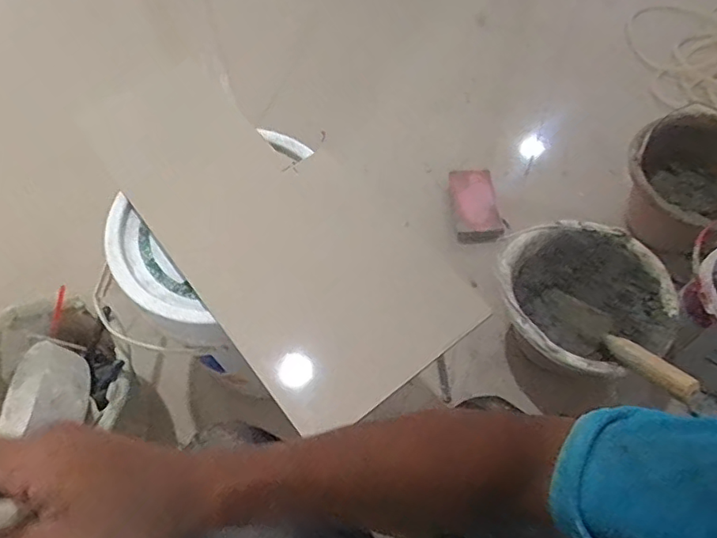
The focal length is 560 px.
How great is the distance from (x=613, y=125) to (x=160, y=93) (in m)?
1.51

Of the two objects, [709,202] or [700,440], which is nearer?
[700,440]

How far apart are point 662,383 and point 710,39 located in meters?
1.13

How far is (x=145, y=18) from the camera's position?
2025mm

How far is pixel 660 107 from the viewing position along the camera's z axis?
1296 millimetres

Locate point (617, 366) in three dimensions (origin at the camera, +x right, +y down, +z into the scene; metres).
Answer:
(0.362, 0.136, 0.789)

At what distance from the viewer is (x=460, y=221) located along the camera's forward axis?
42.82 inches

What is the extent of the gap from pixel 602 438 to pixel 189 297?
19.04 inches

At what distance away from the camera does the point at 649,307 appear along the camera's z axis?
0.85m

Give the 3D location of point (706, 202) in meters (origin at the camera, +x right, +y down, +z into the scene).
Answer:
(0.678, -0.129, 1.105)

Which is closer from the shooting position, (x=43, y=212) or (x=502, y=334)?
(x=502, y=334)

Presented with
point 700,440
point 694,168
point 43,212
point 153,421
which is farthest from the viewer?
point 43,212

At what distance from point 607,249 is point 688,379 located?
0.24 meters

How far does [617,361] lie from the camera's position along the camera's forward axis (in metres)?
0.79

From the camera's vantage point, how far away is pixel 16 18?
1740mm

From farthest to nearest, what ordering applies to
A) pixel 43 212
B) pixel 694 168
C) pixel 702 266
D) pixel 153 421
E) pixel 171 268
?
pixel 43 212 → pixel 694 168 → pixel 153 421 → pixel 702 266 → pixel 171 268

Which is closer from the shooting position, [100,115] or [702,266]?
[702,266]

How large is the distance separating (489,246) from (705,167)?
0.46 m

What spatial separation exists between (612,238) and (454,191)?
31.6 centimetres

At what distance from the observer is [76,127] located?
1878mm

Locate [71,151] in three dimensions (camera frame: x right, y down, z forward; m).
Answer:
(-0.971, -0.397, 1.891)

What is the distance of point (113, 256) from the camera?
68.6cm

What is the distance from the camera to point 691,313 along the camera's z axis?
817 mm
